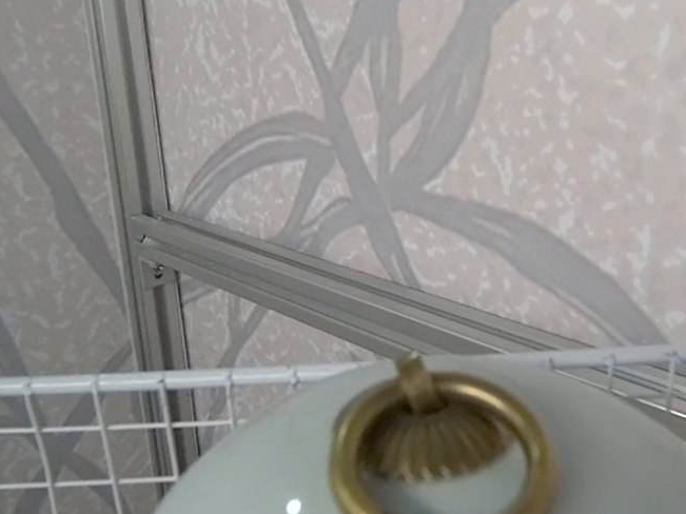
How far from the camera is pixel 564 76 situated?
327 millimetres

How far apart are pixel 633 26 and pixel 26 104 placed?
0.45 meters

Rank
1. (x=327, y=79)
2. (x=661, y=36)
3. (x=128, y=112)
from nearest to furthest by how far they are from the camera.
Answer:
1. (x=661, y=36)
2. (x=327, y=79)
3. (x=128, y=112)

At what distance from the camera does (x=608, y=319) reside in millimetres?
341

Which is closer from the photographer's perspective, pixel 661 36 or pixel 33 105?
pixel 661 36

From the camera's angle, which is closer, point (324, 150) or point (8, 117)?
point (324, 150)

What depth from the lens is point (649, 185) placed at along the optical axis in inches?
12.10

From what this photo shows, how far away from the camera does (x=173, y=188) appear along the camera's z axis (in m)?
0.61

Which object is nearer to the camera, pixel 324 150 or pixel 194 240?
pixel 324 150

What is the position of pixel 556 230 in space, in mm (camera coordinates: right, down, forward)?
(110, -13, 351)

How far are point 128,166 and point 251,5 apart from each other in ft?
0.58

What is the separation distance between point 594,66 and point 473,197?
0.10 metres

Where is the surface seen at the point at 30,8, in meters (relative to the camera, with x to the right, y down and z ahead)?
(-0.222, -0.169, 0.553)

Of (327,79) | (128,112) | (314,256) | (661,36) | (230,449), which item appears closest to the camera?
(230,449)

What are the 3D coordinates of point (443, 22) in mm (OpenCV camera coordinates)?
(55, -116, 372)

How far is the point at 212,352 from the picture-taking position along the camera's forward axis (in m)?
0.63

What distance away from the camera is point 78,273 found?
61.6cm

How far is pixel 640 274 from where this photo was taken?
322 mm

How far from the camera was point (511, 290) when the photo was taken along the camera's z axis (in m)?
0.38

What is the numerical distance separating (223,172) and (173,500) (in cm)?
48.1

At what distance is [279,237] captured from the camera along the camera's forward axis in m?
0.53

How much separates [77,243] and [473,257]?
0.36 m

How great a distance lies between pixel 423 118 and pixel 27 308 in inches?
14.39
